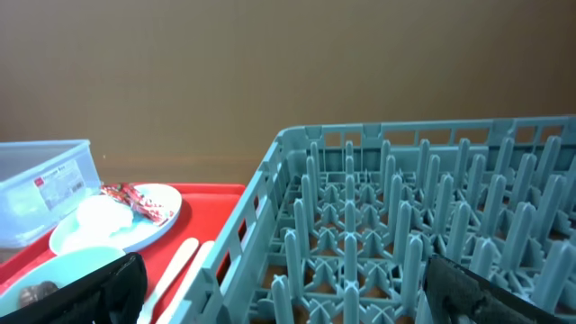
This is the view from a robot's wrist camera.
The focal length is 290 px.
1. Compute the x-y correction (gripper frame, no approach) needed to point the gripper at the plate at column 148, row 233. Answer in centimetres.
Move 20 cm left and 20 cm down.
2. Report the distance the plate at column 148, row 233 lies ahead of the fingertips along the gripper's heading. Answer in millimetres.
Close to 267 mm.
